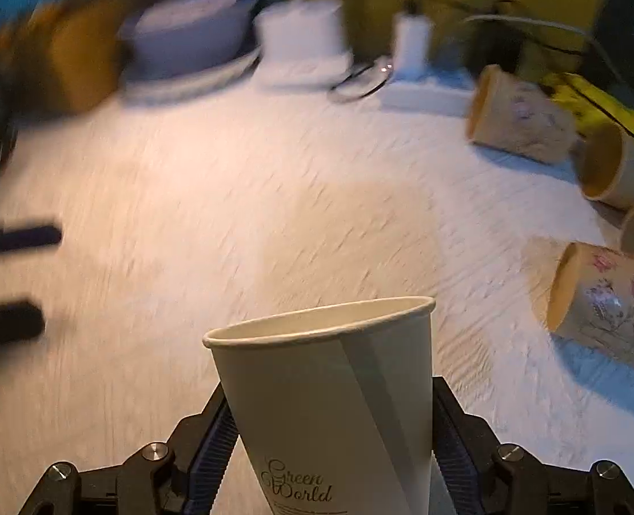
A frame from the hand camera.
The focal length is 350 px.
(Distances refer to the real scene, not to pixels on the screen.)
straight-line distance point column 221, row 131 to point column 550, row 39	0.336 m
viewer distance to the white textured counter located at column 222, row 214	0.234 m
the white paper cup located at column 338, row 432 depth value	0.074 m
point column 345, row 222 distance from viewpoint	0.225 m
